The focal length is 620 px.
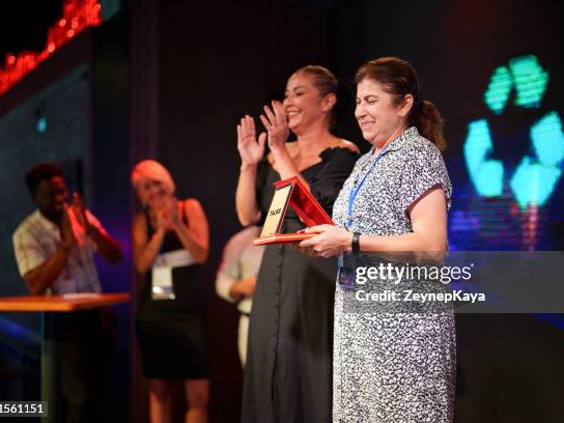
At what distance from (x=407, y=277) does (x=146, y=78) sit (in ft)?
9.39

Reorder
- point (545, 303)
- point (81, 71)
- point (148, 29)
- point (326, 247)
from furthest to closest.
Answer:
point (81, 71) > point (148, 29) > point (545, 303) > point (326, 247)

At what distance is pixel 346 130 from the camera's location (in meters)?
3.52

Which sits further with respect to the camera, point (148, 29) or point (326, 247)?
point (148, 29)

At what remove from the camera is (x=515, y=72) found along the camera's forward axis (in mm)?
3242

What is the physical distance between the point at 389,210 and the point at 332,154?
71cm

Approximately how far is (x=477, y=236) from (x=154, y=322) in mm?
1870

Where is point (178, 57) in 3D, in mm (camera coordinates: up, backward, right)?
(1048, -4243, -702)

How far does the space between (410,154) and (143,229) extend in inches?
87.9

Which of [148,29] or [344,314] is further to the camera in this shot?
[148,29]

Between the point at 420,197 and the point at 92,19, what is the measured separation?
12.0 ft

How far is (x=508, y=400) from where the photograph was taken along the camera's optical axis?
10.7ft

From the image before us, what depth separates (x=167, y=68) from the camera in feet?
13.8

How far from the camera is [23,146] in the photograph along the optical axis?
5.51 meters

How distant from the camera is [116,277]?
4285 mm

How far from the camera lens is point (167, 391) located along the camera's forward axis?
3.65m

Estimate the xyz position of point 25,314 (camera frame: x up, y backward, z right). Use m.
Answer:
(-0.66, -4.01, -1.65)

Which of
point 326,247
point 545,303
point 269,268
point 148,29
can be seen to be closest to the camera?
point 326,247

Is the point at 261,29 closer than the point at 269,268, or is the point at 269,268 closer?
the point at 269,268

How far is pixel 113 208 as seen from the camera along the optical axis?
431 centimetres

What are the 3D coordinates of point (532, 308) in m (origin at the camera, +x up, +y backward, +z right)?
(-0.51, -3.24, 1.31)

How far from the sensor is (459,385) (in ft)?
11.6

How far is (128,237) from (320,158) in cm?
204
